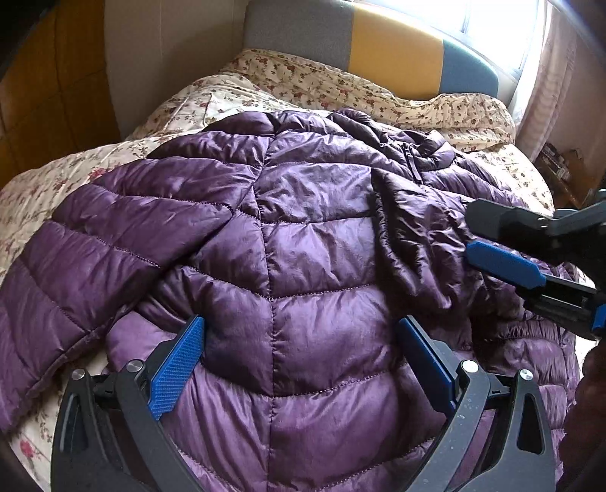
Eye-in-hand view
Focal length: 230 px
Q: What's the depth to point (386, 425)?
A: 7.8 centimetres
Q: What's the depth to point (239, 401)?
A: 8.3 centimetres
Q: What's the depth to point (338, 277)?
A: 12.9 centimetres
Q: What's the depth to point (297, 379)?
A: 9.2 centimetres
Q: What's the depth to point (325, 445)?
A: 7.3 centimetres
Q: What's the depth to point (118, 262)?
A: 10.2 centimetres
